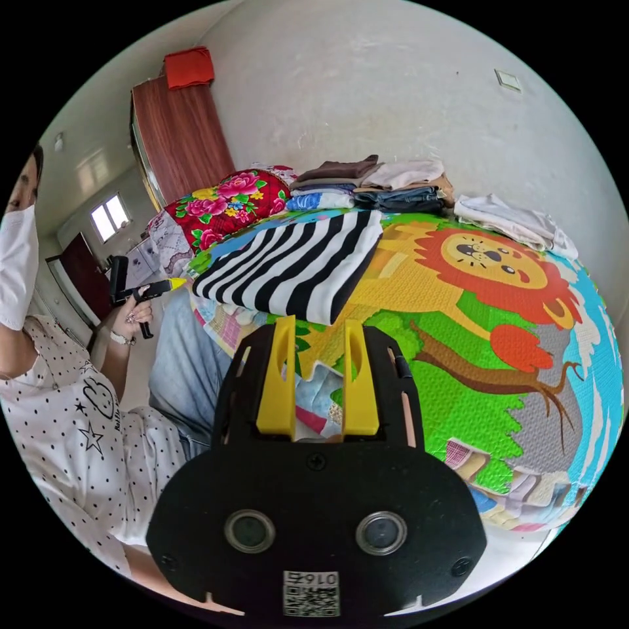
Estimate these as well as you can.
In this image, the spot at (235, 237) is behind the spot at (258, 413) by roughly 0.78 m.
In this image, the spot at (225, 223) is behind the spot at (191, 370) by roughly 0.36 m.
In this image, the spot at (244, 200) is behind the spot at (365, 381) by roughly 0.87 m.
